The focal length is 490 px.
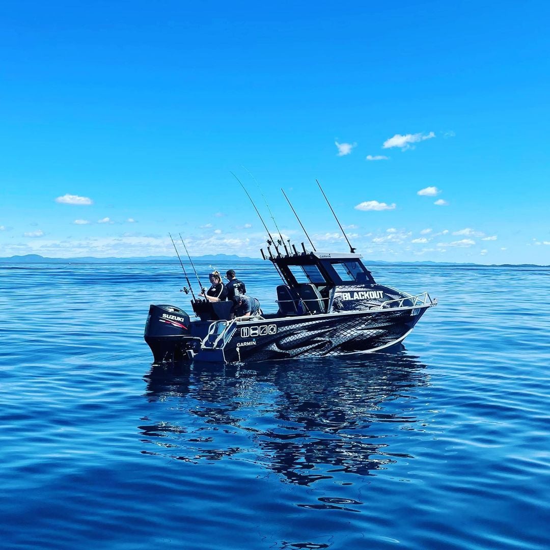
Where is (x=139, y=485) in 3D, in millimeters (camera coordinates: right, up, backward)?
(-1472, -2293, -5363)

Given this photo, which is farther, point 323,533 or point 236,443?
point 236,443

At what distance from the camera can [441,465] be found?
599cm

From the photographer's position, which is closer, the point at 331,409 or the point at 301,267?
the point at 331,409

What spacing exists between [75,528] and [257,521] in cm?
166

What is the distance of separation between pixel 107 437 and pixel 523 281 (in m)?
56.9

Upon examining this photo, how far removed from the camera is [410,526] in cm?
457

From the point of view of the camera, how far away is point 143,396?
918 cm

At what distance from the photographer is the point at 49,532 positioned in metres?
4.40

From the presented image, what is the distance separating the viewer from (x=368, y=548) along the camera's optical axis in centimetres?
419

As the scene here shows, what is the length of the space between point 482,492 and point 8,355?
475 inches

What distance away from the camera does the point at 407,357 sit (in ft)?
42.9

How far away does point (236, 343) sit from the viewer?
38.7 ft

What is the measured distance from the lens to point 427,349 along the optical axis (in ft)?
47.1

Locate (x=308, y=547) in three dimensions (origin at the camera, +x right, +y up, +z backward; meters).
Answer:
(0.28, -2.31, -4.18)

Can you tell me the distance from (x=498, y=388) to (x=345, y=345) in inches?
166

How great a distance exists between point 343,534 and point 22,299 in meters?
29.7

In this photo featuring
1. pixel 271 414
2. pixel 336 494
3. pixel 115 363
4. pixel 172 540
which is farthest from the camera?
pixel 115 363

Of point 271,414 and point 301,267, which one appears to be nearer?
point 271,414

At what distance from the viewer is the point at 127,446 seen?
21.5ft

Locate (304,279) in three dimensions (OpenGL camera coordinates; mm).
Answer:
(830, -137, -13961)

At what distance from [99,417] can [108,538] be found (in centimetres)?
382

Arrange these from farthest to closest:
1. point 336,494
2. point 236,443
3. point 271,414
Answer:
point 271,414, point 236,443, point 336,494
